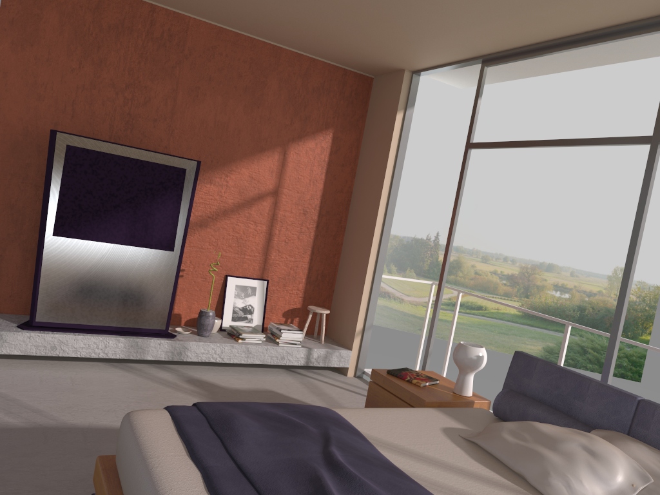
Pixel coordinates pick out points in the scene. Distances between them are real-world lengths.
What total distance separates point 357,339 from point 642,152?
1921 cm

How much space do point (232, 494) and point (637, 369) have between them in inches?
892

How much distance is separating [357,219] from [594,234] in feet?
58.6

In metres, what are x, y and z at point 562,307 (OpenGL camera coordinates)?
(8.76, -2.27, -21.49)

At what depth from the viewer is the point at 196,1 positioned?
190 inches

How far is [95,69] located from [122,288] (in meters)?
1.89

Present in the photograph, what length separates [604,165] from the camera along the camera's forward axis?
21.1m

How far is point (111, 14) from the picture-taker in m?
4.91

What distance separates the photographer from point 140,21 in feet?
16.5

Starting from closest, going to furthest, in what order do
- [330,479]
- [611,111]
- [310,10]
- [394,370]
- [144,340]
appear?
[330,479], [394,370], [310,10], [144,340], [611,111]

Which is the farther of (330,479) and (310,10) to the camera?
(310,10)

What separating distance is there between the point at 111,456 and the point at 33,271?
2.83 m

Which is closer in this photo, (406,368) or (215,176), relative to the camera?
(406,368)

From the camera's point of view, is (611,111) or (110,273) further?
(611,111)

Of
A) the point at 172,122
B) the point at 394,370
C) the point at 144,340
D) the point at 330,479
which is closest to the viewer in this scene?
the point at 330,479

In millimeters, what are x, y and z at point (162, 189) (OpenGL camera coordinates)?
(-1436, 495, -4907)

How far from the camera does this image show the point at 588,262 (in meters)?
21.3

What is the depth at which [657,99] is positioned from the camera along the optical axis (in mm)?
20738

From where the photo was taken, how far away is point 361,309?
5829mm

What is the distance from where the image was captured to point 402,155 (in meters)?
5.78

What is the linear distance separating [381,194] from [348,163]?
660 mm

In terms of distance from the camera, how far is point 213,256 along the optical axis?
563 centimetres

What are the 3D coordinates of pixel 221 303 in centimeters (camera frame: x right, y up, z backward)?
(-109, -56, -573)
